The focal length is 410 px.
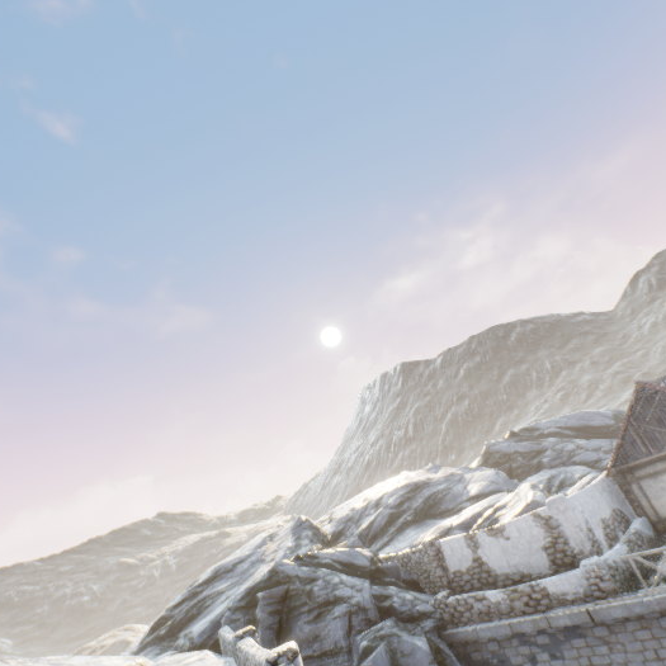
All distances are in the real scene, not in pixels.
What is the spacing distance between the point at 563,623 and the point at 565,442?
2416cm

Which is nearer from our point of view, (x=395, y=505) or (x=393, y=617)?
(x=393, y=617)

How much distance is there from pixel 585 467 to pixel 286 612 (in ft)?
74.7

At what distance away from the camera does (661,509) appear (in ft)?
53.5

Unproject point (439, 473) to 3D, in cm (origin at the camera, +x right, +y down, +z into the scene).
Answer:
(906, 1206, 3356)

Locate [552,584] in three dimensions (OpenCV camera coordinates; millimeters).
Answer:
(7759, 8928, 13760)

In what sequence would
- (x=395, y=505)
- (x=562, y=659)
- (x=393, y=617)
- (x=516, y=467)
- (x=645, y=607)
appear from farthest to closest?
(x=516, y=467), (x=395, y=505), (x=393, y=617), (x=562, y=659), (x=645, y=607)

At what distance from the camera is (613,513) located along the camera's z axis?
1627 centimetres

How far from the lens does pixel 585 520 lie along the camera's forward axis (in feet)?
48.7

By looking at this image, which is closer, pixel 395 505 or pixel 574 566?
pixel 574 566

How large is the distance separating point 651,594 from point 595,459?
21.2 metres

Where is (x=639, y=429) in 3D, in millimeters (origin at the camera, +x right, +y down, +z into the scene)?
(13267, 4251, 16885)

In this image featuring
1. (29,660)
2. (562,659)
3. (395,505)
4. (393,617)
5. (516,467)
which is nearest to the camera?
(562,659)

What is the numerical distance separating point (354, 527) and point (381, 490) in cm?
491

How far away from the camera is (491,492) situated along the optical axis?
2717 cm

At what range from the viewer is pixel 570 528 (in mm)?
14382

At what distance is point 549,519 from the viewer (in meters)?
14.8

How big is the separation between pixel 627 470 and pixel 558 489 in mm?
10787

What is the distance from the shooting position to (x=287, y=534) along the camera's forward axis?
2562 centimetres

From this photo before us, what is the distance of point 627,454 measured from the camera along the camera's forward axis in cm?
1708

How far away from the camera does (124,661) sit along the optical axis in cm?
1807

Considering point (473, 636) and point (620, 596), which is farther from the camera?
point (473, 636)

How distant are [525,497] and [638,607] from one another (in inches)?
351
